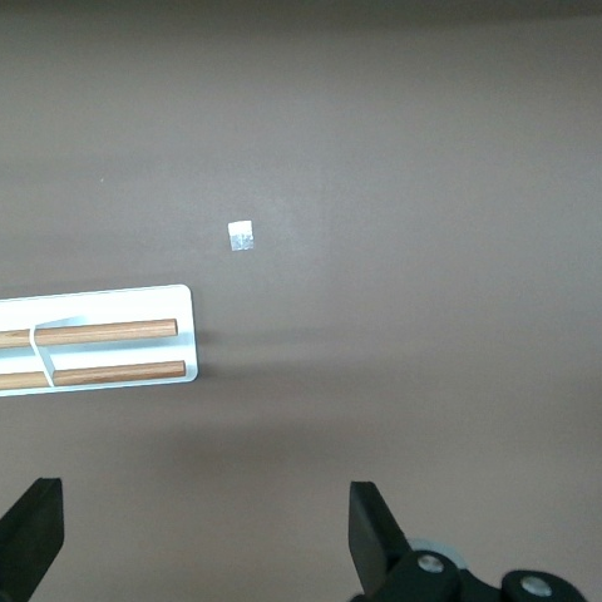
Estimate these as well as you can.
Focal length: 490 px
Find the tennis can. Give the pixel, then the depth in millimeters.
I don't see any tennis can in this image.
